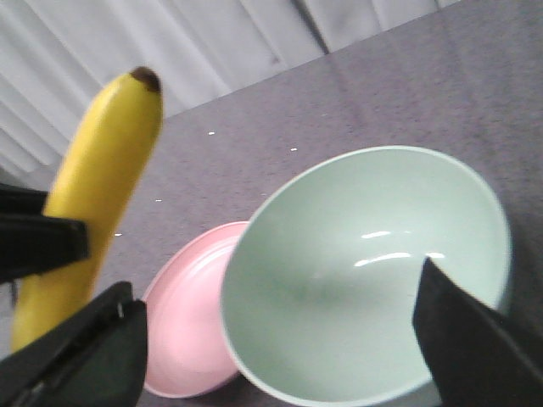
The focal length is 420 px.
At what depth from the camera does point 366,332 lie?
32.7cm

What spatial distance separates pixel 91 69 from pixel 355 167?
79.1cm

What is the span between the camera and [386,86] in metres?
0.578

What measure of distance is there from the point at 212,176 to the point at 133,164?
0.484m

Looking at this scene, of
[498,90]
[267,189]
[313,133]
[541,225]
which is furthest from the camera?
[313,133]

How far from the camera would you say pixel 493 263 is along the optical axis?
0.244 m

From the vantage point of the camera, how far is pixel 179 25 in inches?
31.03

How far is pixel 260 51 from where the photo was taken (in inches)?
30.89

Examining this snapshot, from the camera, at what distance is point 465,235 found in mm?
299

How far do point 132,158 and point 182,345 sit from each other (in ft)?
1.010

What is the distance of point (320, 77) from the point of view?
702 millimetres

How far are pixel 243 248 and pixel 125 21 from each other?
25.73 inches

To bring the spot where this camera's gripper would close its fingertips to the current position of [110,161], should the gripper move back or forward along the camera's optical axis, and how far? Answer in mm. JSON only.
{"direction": "forward", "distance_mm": 57}

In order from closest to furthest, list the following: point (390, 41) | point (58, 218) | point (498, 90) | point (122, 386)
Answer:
point (122, 386), point (58, 218), point (498, 90), point (390, 41)

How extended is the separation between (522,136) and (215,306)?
34.4cm

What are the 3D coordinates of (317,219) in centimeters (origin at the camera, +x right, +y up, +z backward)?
(4.3, -2.2, -36.6)

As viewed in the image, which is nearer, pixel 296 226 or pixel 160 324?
pixel 296 226

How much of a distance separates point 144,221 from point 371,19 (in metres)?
0.496

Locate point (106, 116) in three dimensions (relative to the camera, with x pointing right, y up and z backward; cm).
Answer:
(-6.5, 3.1, -16.8)

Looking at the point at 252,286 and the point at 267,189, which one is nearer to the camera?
the point at 252,286

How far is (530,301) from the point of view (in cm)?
28.8

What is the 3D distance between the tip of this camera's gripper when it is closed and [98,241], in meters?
0.103

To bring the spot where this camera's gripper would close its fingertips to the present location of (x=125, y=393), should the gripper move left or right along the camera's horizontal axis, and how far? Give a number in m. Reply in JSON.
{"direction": "left", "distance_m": 0.038}

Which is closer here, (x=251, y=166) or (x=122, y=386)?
(x=122, y=386)

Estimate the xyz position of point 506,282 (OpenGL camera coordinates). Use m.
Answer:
(0.117, -0.044, -0.208)

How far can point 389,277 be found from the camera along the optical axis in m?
0.347

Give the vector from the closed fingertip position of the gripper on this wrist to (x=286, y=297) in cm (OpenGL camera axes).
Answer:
(1.2, -5.4, -23.2)
